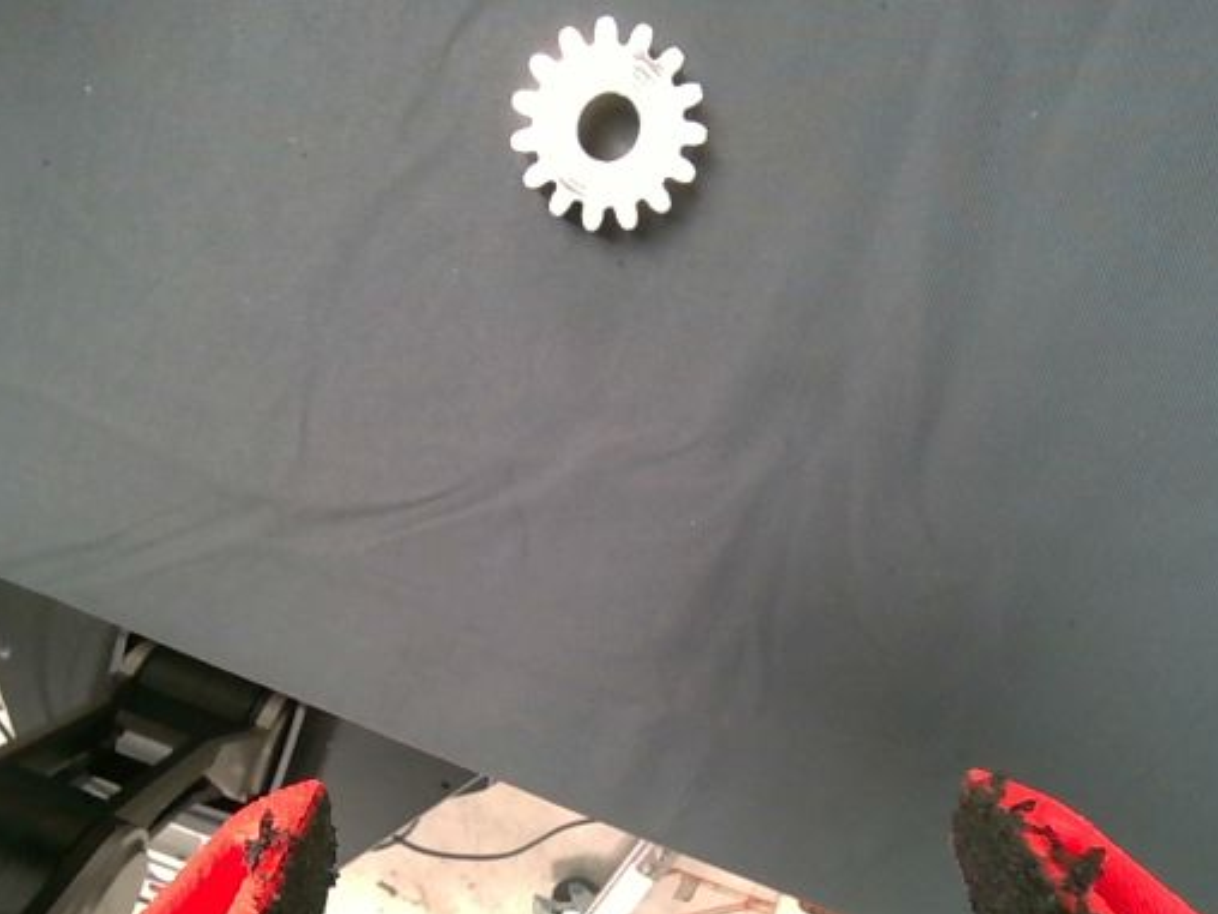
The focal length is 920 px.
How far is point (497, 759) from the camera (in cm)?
33.5
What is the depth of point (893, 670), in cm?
31.4
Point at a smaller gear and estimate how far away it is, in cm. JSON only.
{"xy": [607, 70], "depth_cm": 24.9}
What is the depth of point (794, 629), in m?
0.311
